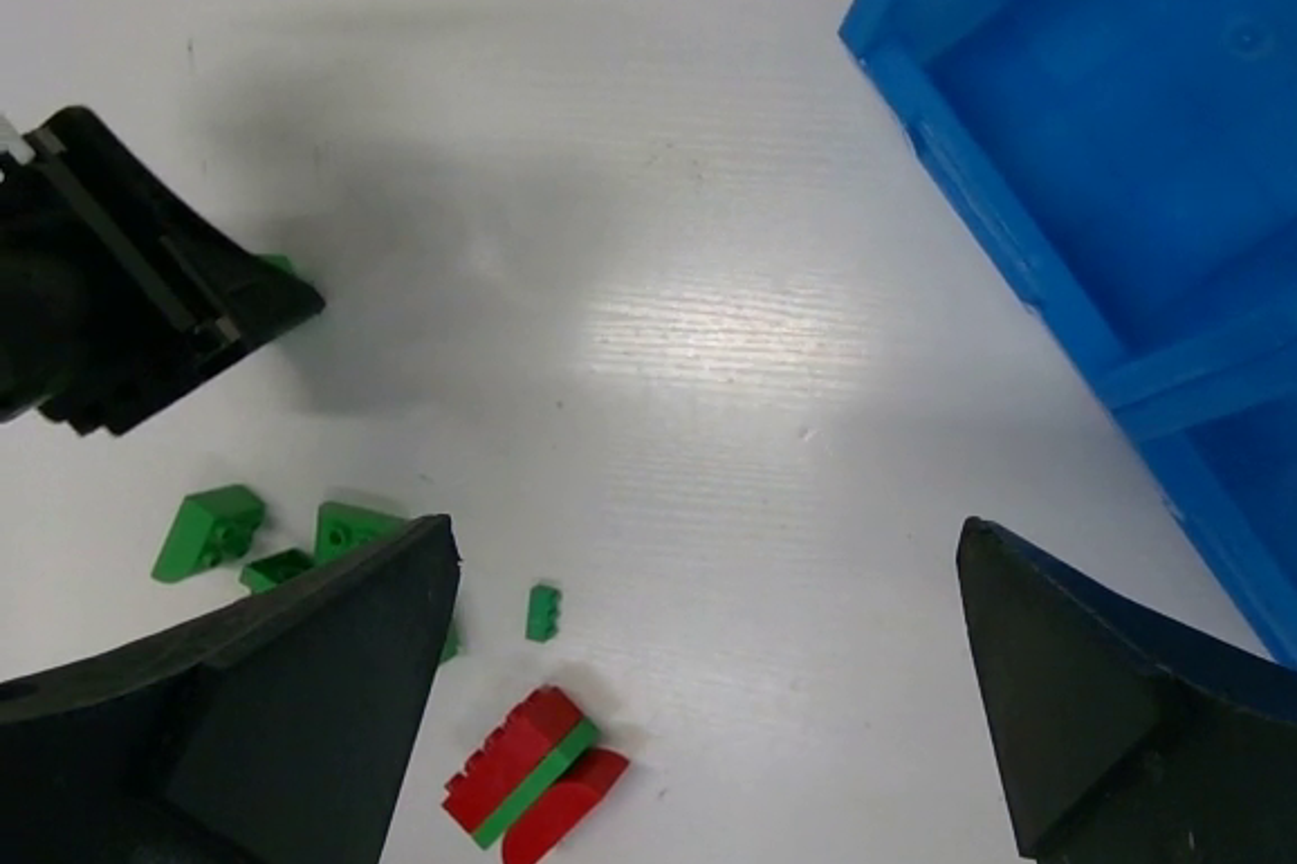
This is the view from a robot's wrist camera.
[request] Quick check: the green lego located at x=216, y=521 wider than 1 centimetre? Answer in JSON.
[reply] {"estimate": true}
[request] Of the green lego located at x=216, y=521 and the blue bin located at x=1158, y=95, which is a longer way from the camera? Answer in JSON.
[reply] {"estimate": "green lego"}
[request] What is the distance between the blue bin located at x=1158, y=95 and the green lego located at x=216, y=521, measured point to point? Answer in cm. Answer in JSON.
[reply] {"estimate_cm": 43.2}
